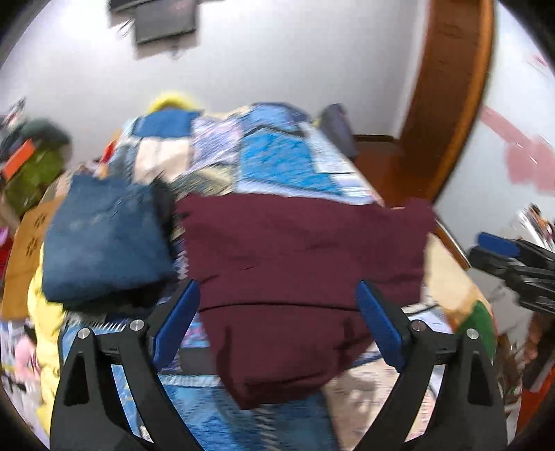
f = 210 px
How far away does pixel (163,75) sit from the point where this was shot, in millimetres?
Approximately 944 mm.
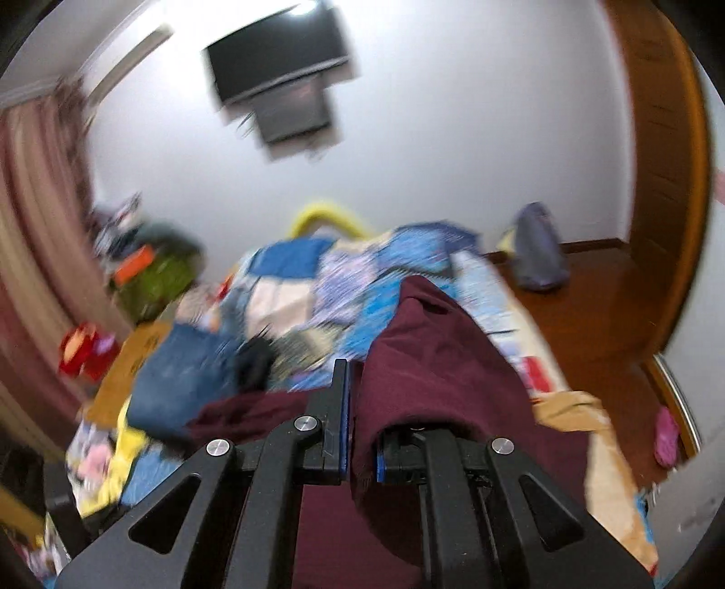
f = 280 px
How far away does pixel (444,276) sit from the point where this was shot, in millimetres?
Approximately 649 mm.
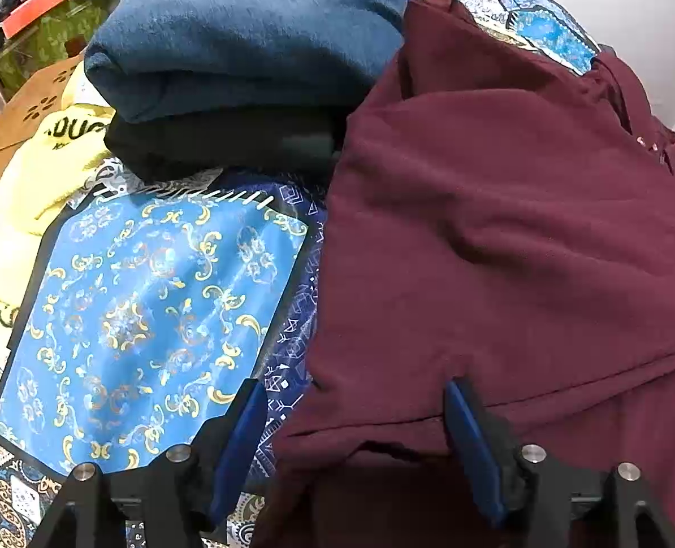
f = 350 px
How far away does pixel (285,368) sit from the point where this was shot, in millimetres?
Approximately 171 mm.
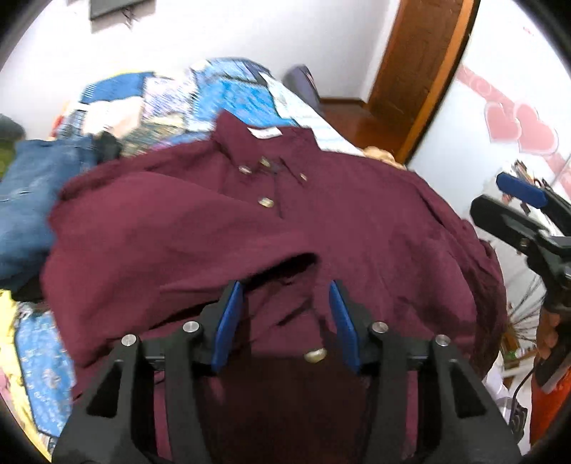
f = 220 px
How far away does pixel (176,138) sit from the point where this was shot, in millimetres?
Approximately 294 mm.
